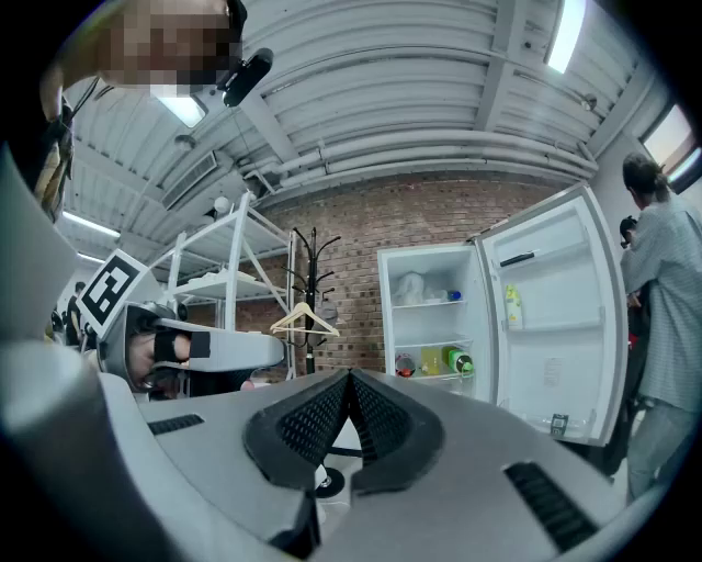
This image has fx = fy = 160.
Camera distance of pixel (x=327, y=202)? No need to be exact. about 161 cm
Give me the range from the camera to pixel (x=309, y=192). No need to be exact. about 170 cm
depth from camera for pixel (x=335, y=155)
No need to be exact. about 124 cm
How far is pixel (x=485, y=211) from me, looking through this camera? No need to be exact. about 122 cm
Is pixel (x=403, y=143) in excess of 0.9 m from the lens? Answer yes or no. yes
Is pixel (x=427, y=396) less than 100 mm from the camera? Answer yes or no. yes
